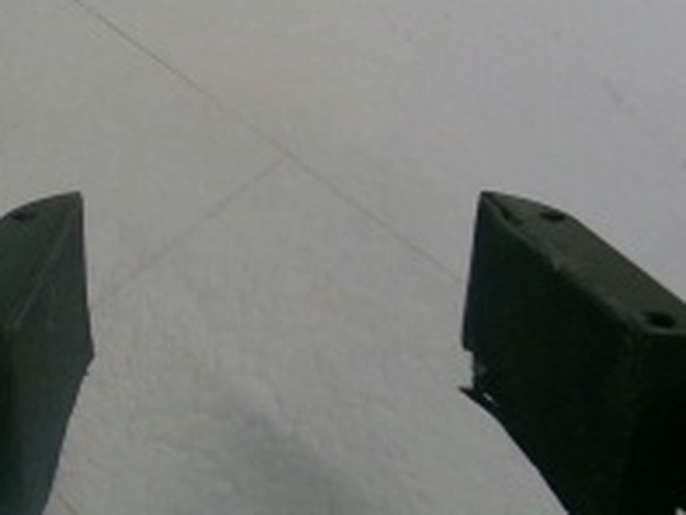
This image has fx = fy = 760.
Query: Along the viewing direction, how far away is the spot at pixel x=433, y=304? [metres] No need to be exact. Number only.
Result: 0.17
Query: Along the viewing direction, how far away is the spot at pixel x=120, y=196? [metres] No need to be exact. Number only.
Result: 0.17
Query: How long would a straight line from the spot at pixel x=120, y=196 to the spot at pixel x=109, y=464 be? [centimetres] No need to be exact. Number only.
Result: 6
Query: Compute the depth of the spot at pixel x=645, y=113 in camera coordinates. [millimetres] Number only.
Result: 221
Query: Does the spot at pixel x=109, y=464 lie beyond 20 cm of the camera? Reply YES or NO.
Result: NO
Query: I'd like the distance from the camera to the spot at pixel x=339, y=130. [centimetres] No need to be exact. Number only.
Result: 20
